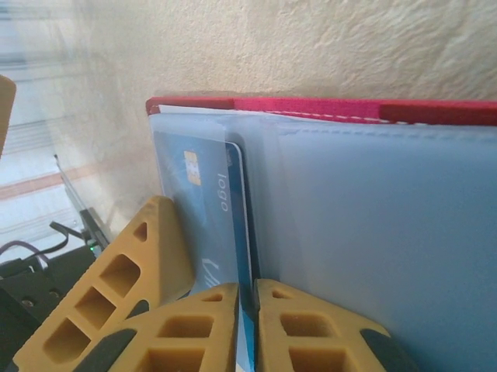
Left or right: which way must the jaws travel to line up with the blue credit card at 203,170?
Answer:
Left.
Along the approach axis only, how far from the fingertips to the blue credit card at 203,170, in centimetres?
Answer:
1.5 cm.
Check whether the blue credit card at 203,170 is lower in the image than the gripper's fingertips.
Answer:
No.
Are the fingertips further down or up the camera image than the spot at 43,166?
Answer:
Down.
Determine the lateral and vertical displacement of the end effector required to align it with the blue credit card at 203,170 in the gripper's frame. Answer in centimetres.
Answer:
Left: 1.4 cm and up: 3.5 cm.
